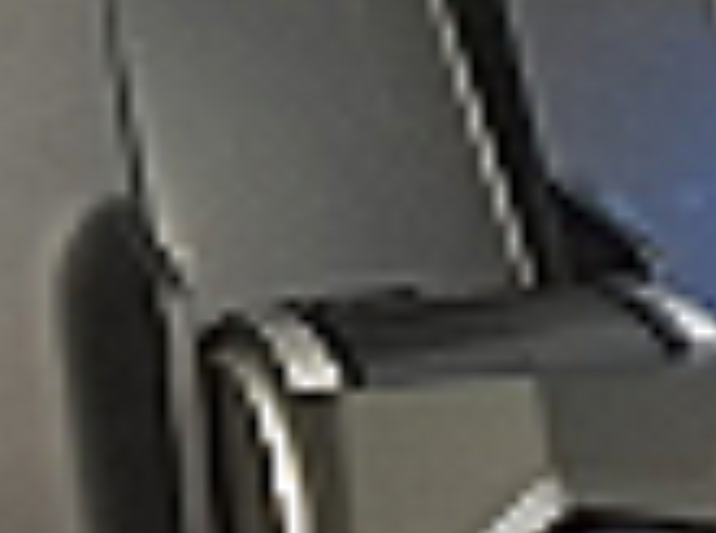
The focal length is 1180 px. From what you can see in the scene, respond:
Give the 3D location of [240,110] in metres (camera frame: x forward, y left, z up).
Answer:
(0.517, 0.052, 0.069)

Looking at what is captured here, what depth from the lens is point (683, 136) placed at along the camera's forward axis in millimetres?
582

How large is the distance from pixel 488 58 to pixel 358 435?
0.27 meters

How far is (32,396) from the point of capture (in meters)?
0.41

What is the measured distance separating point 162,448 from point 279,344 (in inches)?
2.25

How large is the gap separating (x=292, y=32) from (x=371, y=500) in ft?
0.88

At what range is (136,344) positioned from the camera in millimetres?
405

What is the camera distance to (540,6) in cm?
56.5

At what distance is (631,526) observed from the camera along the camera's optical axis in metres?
0.31

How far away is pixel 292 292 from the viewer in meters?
0.50

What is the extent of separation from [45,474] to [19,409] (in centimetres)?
2.4

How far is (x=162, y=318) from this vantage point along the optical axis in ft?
1.30

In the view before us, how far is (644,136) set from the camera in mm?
572

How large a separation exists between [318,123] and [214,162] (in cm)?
5.7

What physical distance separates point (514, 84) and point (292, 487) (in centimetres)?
26.3

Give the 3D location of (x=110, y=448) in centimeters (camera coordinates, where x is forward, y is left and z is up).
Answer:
(40.4, 8.6, -6.3)

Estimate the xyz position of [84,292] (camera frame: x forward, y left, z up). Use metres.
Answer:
(0.420, 0.099, -0.009)

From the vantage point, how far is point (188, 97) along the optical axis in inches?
19.97
